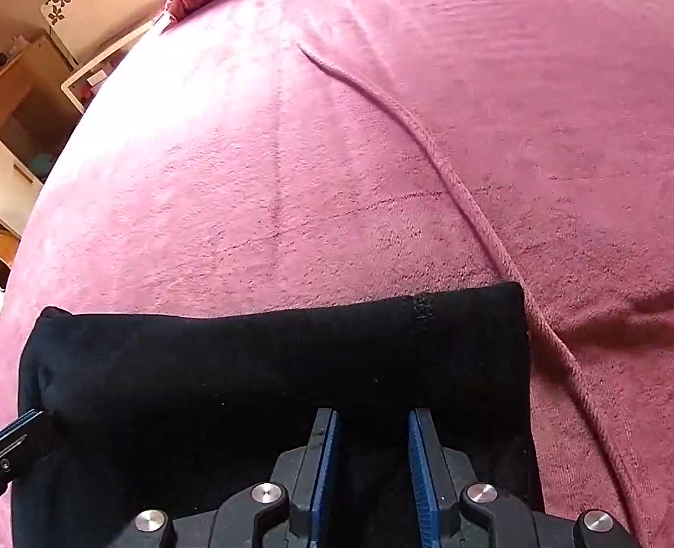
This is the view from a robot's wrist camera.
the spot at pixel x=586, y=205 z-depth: 17.5 centimetres
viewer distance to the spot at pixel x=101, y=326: 19.4 centimetres
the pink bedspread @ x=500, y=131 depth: 22.0 centimetres
